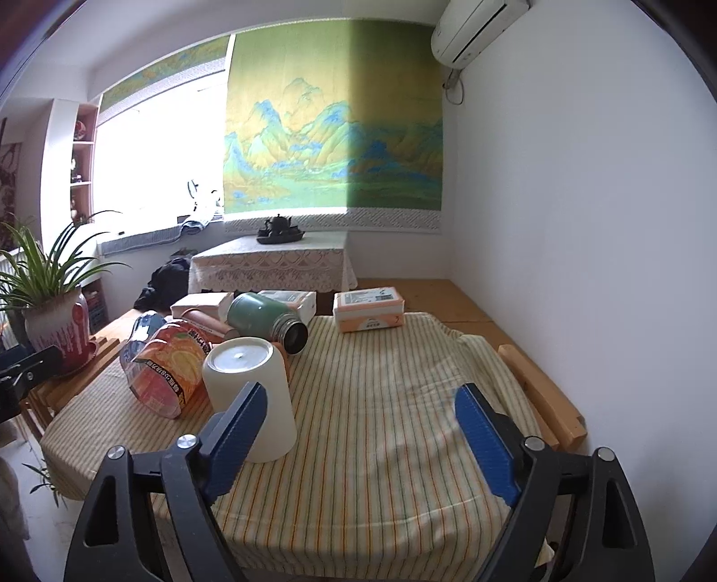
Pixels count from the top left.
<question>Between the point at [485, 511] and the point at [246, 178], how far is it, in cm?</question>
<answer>Approximately 197.1 centimeters.</answer>
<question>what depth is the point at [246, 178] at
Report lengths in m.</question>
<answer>It's 1.593 meters away.</answer>
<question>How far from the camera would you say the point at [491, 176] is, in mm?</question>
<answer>1152 millimeters or so.</answer>
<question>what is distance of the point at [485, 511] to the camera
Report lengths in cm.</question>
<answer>15.6 centimeters.</answer>
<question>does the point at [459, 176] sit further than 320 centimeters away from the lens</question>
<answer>no</answer>
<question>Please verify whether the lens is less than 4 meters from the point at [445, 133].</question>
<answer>yes</answer>
